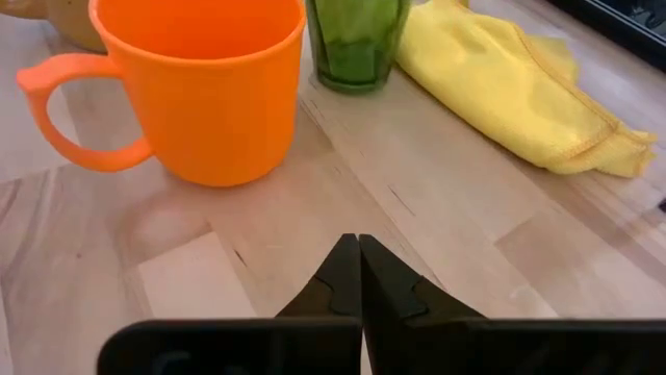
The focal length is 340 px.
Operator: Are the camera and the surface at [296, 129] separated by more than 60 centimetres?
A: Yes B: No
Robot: B
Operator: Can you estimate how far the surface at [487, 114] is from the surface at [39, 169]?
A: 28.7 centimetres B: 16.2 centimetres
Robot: A
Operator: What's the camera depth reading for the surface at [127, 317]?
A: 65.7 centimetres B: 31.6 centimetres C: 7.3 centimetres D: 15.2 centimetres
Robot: D
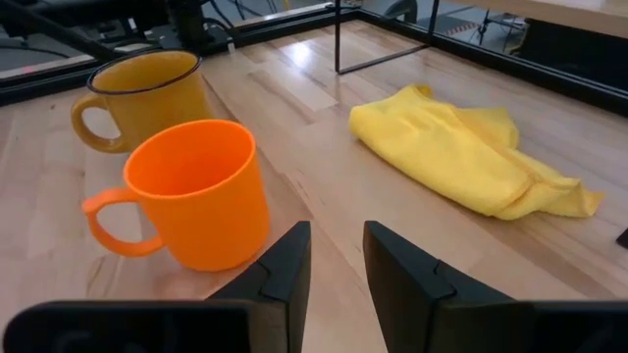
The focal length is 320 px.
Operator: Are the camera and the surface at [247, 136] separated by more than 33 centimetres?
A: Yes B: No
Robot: B
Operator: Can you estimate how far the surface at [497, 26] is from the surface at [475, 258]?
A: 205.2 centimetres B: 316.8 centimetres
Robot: B
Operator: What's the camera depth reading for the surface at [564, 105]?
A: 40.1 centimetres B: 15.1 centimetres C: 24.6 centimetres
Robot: A
